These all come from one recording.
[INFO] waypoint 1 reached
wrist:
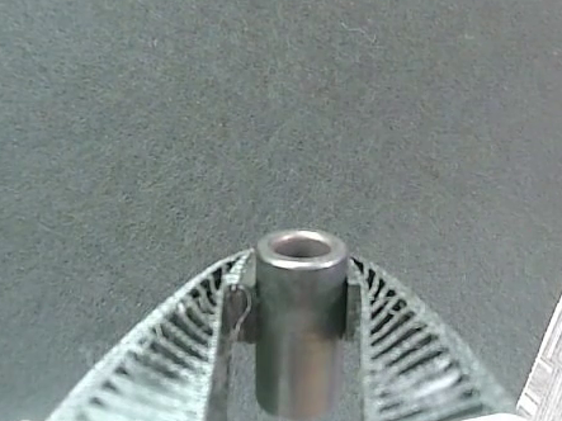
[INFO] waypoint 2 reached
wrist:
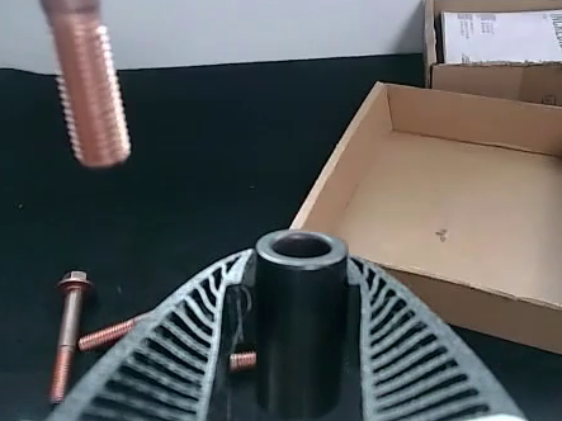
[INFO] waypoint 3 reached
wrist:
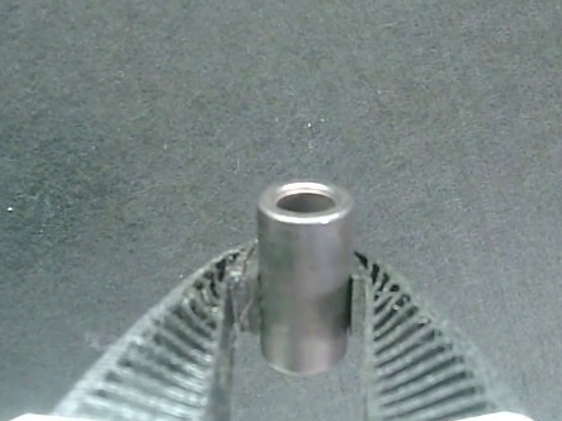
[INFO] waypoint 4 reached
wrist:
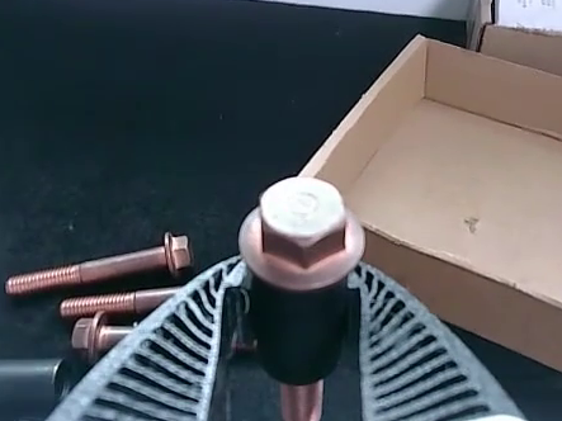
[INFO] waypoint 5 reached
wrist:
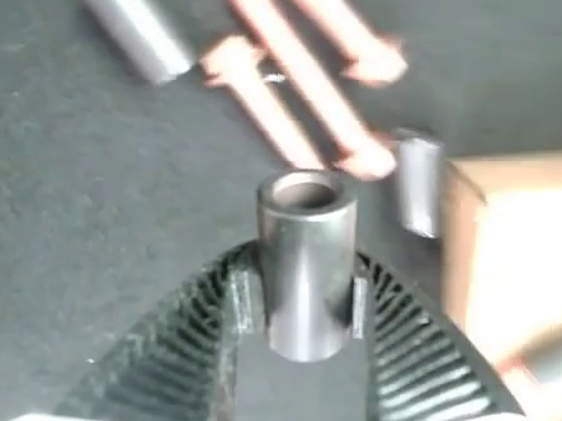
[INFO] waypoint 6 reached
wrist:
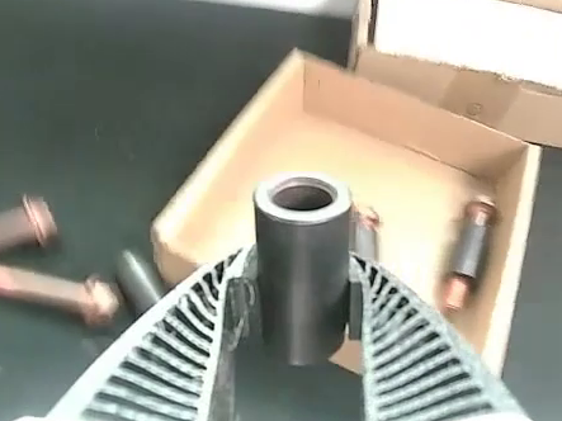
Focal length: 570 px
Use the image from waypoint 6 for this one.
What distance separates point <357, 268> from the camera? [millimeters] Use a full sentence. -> The estimated depth of point <357, 268> from the camera is 126 mm.
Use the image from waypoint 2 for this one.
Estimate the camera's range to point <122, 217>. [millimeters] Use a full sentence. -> In camera coordinates, point <122, 217> has a depth of 396 mm.
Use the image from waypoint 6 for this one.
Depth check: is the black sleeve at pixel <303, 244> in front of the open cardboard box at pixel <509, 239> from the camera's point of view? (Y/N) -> Y
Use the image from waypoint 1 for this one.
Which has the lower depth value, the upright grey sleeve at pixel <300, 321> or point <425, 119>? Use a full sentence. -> When the upright grey sleeve at pixel <300, 321> and point <425, 119> are compared by distance to the camera, the closer is the upright grey sleeve at pixel <300, 321>.
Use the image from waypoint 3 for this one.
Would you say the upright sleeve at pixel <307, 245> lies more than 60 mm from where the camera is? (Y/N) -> Y
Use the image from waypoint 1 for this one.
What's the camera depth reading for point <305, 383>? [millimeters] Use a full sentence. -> The estimated depth of point <305, 383> from the camera is 130 mm.
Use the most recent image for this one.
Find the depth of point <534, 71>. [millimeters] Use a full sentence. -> The camera sees point <534, 71> at a depth of 360 mm.
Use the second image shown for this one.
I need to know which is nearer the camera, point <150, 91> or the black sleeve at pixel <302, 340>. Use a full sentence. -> Between point <150, 91> and the black sleeve at pixel <302, 340>, the one more in the foreground is the black sleeve at pixel <302, 340>.
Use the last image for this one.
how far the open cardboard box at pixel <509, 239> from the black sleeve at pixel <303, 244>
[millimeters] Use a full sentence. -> The black sleeve at pixel <303, 244> lies at a distance from the open cardboard box at pixel <509, 239> of about 206 mm.
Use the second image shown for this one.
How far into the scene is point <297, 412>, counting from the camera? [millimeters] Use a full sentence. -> The distance between the camera and point <297, 412> comes out to 130 mm.
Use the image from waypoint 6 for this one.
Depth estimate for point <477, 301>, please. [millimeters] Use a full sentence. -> The z-distance from the camera to point <477, 301> is 290 mm.
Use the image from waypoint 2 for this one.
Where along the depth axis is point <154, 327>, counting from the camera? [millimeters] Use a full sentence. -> The estimated depth of point <154, 327> from the camera is 105 mm.
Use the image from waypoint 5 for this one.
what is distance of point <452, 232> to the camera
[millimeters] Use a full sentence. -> Point <452, 232> appears at a camera distance of 222 mm.
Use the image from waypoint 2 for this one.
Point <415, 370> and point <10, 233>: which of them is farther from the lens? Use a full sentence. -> When point <415, 370> and point <10, 233> are compared by camera distance, the farther is point <10, 233>.
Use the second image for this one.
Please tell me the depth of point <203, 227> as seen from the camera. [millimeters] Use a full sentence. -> The distance between the camera and point <203, 227> comes out to 379 mm.
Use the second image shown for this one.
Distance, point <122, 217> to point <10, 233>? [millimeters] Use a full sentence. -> The 3D distance between point <122, 217> and point <10, 233> comes to 75 mm.
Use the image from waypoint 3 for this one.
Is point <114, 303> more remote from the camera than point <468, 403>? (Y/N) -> Y
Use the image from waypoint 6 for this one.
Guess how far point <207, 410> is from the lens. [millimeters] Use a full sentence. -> Relative to the camera, point <207, 410> sits at a depth of 88 mm.
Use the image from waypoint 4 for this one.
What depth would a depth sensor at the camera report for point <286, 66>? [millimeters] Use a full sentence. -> The range from the camera to point <286, 66> is 386 mm.
